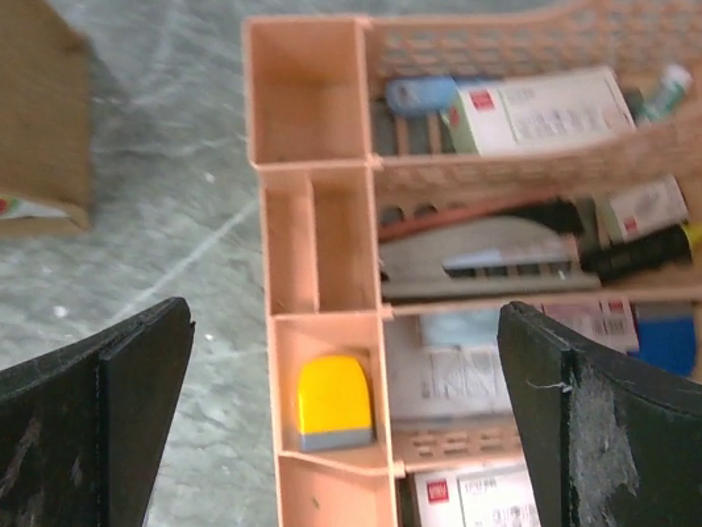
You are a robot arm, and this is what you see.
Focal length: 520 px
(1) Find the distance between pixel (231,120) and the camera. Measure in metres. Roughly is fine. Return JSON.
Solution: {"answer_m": 0.36}
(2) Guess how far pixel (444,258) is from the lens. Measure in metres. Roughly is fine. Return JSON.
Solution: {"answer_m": 0.33}
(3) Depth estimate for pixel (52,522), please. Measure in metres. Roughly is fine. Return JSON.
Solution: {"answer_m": 0.08}
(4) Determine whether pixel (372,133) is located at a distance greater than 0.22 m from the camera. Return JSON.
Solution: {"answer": true}
